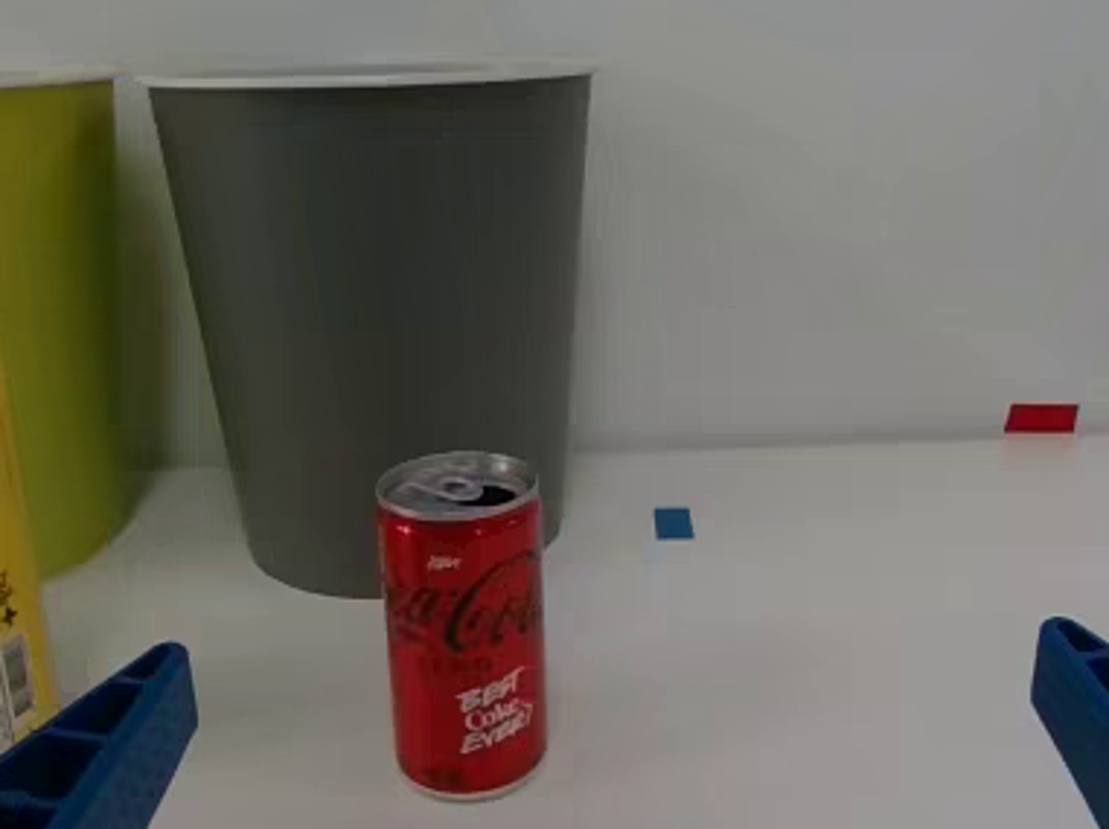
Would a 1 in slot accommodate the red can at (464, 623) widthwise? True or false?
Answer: false
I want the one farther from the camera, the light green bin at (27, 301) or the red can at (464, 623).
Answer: the light green bin
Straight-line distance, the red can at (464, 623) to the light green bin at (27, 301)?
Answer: ~10.5 in
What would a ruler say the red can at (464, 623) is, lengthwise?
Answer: ~4.4 in
